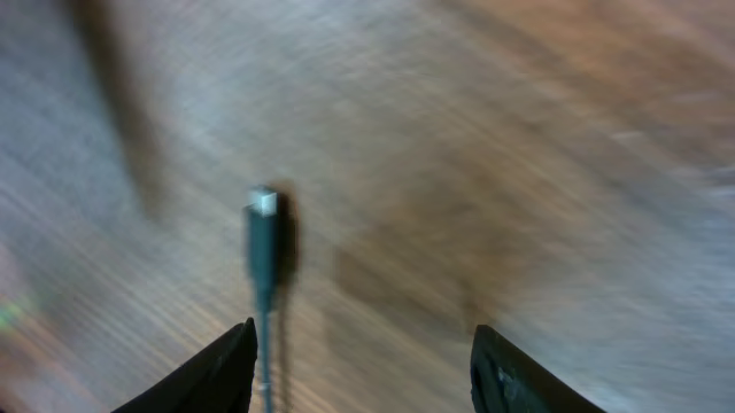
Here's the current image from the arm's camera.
What's the distance to the spot at <440, 243> from the camera position in millimeters?
It's roughly 94 mm from the lens.

What's the length of the vector from the spot at <292, 324> to the spot at <319, 221> in millimeters?
They're about 41 mm apart.

What's the length of the vector from the spot at <257, 26> to the spot at <691, 116> in millimeters?
approx 92 mm

The spot at <662, 308> to the spot at <559, 228>, how far in millimeters?
Just about 29 mm.

Depth to the spot at <662, 308>, please. Give it in millimeters.
It's about 82 mm away.

